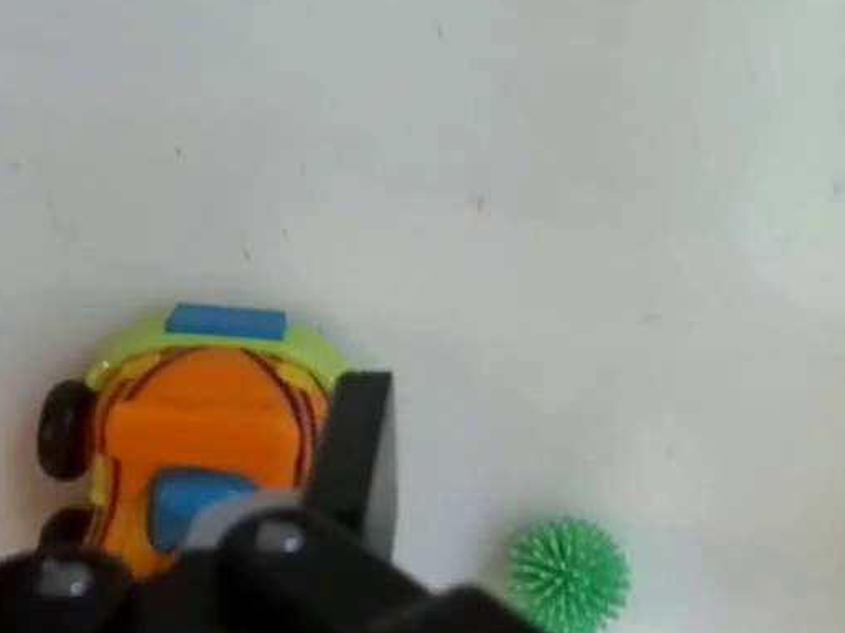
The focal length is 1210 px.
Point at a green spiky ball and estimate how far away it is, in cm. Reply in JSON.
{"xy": [567, 581], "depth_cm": 35.6}
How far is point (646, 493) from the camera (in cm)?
38.8
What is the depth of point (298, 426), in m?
0.309
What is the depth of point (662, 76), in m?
0.345
